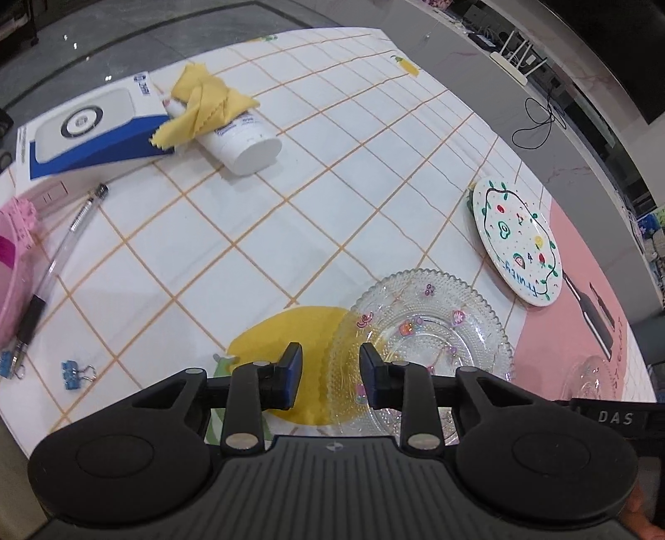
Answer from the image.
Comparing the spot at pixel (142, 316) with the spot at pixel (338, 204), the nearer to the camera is the spot at pixel (142, 316).
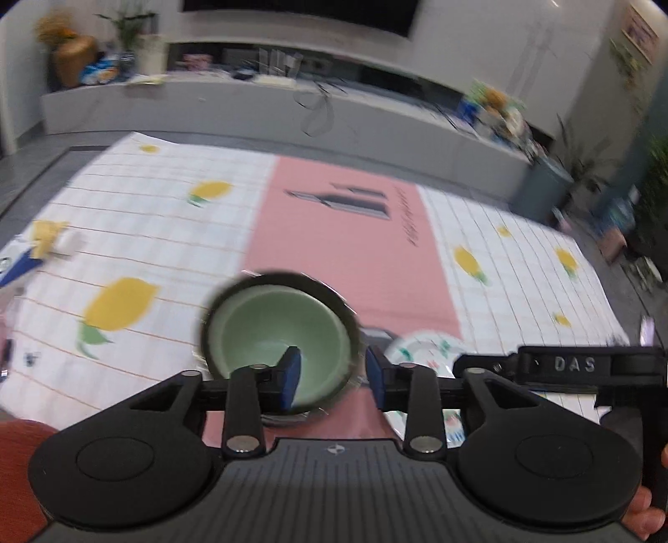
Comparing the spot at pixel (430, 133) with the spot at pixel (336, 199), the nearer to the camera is the spot at pixel (336, 199).
